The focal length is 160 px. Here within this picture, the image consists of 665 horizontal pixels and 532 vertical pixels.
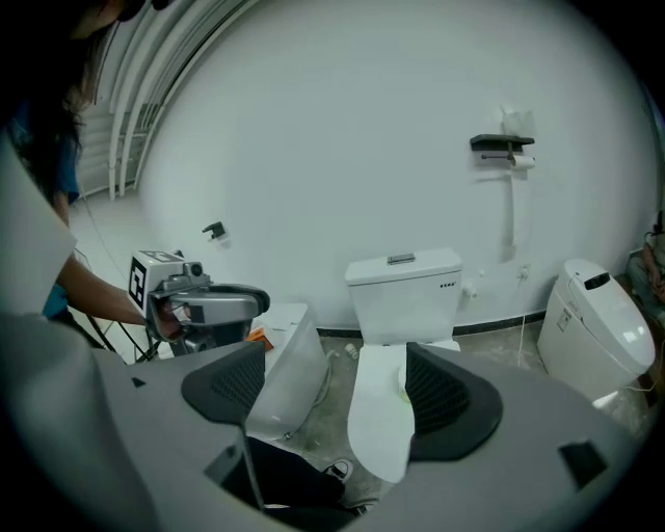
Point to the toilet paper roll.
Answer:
(524, 161)

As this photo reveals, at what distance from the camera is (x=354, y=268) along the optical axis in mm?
541

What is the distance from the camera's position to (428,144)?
49.3 centimetres

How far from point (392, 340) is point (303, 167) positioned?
881mm

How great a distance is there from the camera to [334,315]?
110.7cm

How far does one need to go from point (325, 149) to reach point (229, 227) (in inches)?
34.89

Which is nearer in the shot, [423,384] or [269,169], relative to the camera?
[423,384]

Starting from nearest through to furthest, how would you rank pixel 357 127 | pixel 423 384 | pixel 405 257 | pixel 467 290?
pixel 423 384 < pixel 405 257 < pixel 357 127 < pixel 467 290

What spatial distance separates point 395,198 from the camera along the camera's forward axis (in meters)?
0.65

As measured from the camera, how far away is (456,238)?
625mm

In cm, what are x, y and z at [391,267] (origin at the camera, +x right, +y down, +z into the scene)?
(18.2, 0.2, 46.5)

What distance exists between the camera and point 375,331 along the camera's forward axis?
56.9 cm

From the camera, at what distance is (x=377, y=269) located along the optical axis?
483 mm

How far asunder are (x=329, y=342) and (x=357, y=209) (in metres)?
1.00

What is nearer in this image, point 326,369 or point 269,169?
point 269,169

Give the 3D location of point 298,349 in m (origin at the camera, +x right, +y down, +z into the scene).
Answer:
(-0.159, 0.395, 0.690)

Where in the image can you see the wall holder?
[501, 141]

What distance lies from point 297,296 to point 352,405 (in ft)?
2.73

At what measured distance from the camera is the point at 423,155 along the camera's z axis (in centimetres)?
52.1
